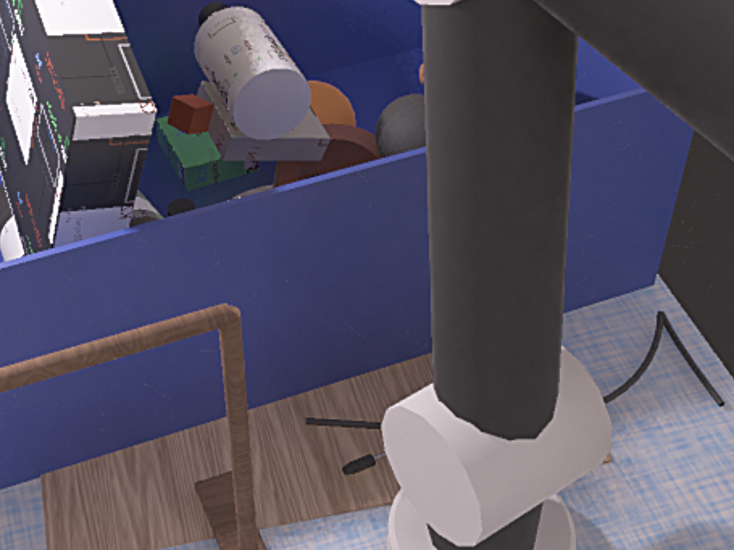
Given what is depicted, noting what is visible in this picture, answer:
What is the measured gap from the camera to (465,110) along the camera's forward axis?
2.042 ft

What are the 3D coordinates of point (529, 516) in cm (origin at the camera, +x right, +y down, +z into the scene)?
(10.5, 15.6, 82.5)

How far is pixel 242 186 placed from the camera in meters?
1.187

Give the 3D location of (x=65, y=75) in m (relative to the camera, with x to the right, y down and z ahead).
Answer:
(-0.192, -0.127, 0.792)

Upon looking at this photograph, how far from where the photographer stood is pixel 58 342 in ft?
2.826

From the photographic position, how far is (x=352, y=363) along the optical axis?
1.011 m

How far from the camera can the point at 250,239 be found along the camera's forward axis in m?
0.872

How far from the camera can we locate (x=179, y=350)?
917 mm

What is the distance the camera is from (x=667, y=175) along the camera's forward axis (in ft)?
3.324

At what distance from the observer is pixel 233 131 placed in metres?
1.010

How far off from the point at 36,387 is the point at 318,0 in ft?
1.790
